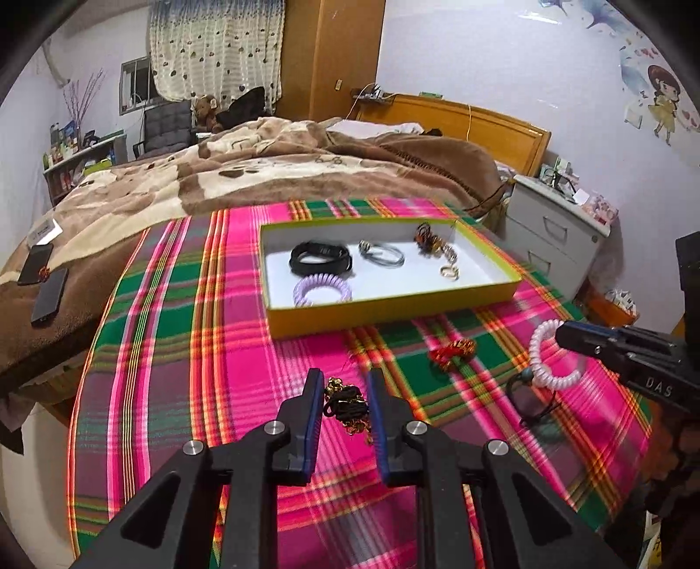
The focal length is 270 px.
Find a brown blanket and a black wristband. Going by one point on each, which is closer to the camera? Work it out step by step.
Brown blanket: pixel (266, 160), depth ≈ 88.1 cm
Black wristband: pixel (339, 263), depth ≈ 27.3 cm
Depths: 27.3 < 88.1
Closer: black wristband
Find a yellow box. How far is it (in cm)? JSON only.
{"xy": [419, 297], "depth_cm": 22.8}
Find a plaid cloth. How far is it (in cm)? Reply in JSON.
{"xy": [183, 358], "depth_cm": 18.6}
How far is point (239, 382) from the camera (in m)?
0.18
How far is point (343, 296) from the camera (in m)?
0.26
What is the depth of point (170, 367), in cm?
17.7
